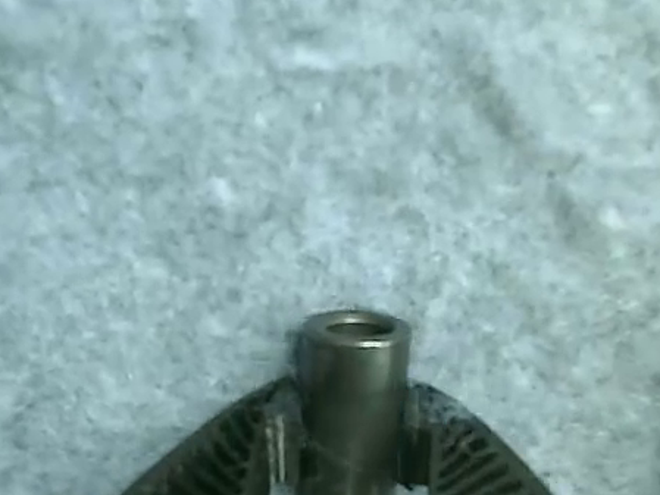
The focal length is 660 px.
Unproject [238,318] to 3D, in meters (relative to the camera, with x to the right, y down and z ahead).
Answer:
(-0.016, 0.013, 0.119)

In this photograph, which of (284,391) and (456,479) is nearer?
(456,479)

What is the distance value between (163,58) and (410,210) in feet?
0.155

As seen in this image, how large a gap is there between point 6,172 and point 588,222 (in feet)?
0.325

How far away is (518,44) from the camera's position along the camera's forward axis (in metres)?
0.107

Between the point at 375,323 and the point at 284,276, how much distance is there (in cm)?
1.8

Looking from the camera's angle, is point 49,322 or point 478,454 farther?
point 49,322

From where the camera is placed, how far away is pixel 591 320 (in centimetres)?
11.6

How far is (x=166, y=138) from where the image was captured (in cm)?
11.3

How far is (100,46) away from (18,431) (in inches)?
2.79

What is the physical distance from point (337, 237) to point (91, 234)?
4.2 centimetres

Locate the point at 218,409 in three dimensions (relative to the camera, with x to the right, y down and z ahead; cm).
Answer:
(-2.1, 3.0, 12.3)

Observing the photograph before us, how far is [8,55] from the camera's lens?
0.364 feet

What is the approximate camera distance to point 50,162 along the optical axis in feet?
0.375

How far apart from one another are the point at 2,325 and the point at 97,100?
4.4 centimetres

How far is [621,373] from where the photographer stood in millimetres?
118

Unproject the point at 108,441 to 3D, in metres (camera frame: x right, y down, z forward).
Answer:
(-0.041, 0.036, 0.125)

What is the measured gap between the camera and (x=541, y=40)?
10.7 cm

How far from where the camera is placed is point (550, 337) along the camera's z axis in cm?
11.7

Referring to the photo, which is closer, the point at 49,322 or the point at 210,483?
the point at 210,483

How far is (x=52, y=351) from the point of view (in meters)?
0.122
